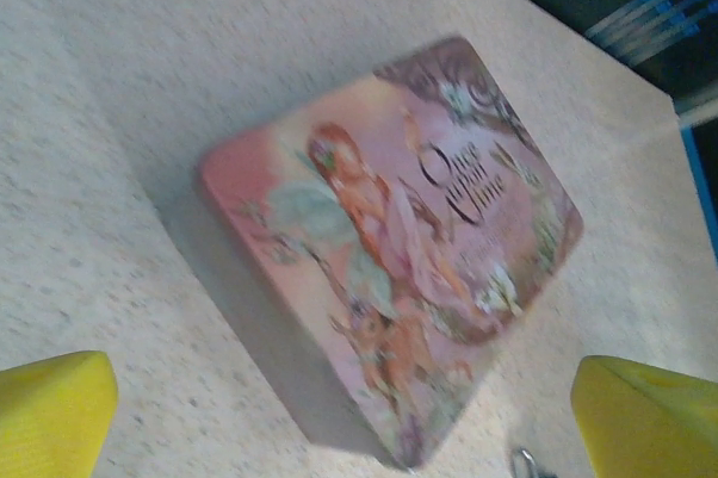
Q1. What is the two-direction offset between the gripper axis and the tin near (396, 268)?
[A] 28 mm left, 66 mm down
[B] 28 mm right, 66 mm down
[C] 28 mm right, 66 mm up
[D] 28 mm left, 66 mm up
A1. [B]

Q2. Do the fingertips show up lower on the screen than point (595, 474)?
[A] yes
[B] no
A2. [B]

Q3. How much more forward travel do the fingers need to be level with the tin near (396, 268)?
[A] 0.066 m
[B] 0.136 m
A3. [B]

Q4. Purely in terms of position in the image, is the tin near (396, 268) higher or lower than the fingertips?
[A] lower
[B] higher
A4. [B]

